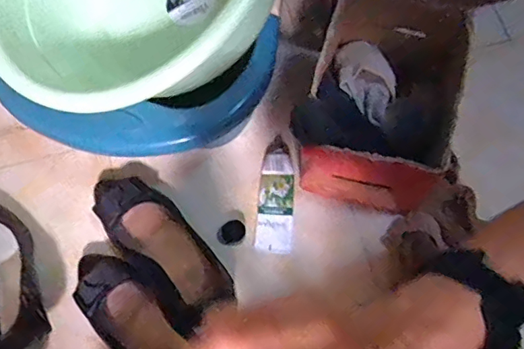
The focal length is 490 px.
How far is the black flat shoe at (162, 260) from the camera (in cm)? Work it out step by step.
Opposite edges: (101, 179), (206, 313)
True size across the view ≈ 21.1 cm
Size in pixels = √((206 − 101)² + (313 − 179)²) = 170 px
Depth = focal length × true size / size in pixels = 490 × 21.1 / 170 = 60.8 cm
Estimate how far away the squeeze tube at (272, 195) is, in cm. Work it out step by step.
Opposite edges: (281, 136), (271, 253)
True size across the view ≈ 15.3 cm
Size in pixels = √((281 − 271)² + (253 − 136)²) = 117 px
Depth = focal length × true size / size in pixels = 490 × 15.3 / 117 = 64.1 cm
